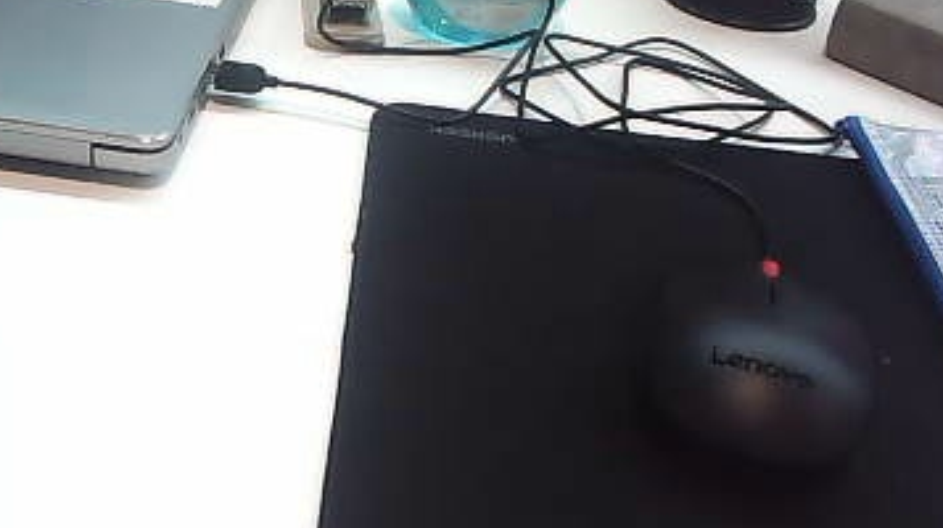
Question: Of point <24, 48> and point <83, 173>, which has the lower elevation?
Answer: Point <83, 173>.

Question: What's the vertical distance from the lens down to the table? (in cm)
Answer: 22.9 cm.

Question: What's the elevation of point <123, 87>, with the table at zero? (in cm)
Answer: 2.3 cm.

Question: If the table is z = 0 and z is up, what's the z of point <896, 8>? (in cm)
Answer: 3.3 cm.

